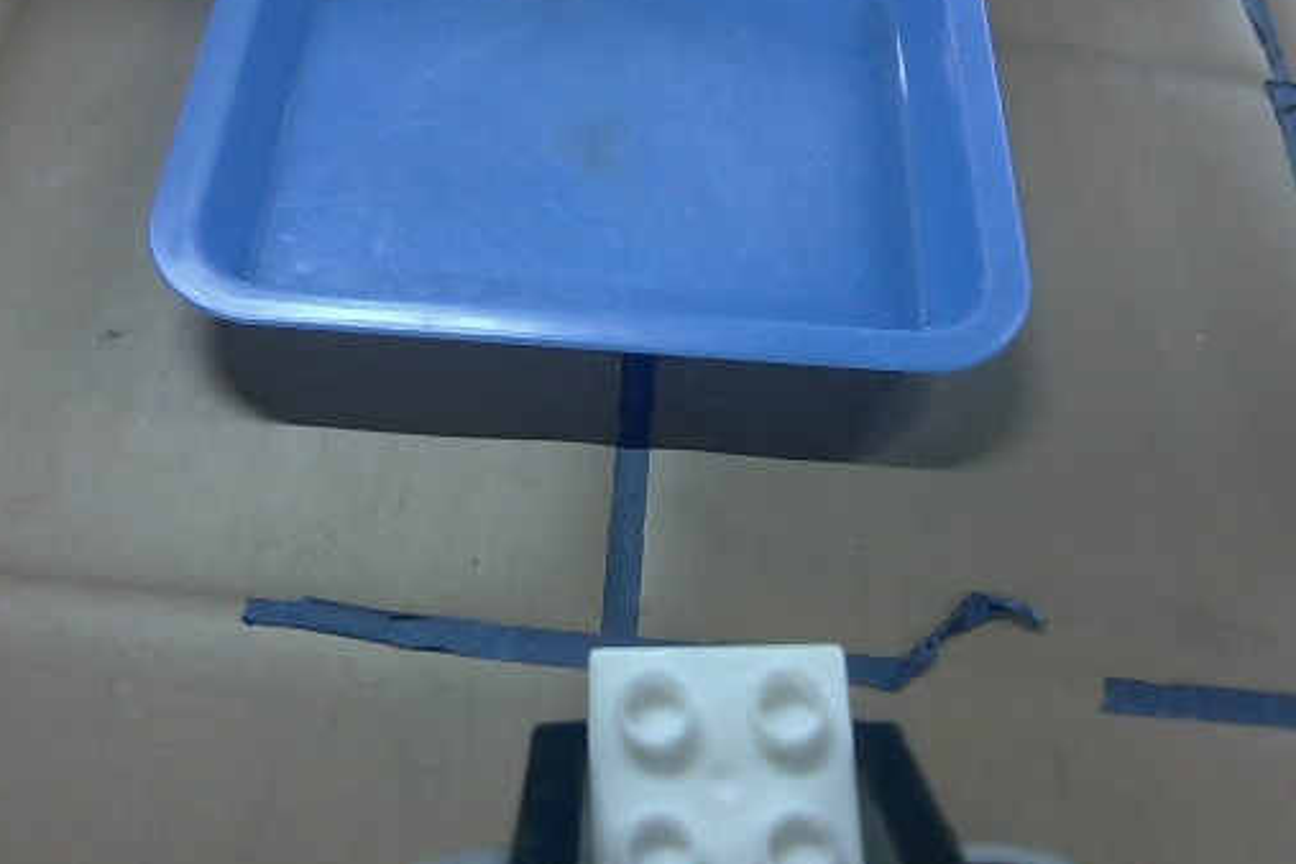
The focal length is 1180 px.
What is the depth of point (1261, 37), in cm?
47.3
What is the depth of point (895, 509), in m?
0.351
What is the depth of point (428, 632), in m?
0.322
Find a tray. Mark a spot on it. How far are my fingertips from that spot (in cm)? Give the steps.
Where the fingertips would meet: pixel (718, 807), depth ~ 16.0 cm
Tray: pixel (599, 52), depth ~ 43.8 cm
Forward = object depth - fingertip depth = 43.8 - 16.0 = 27.8 cm
Right of the fingertips ~ -2.5 cm
Down from the fingertips ~ -17.5 cm
Straight-line distance = sqrt(forward**2 + right**2 + down**2) = sqrt(27.8**2 + (-2.5)**2 + (-17.5)**2) = 32.9 cm
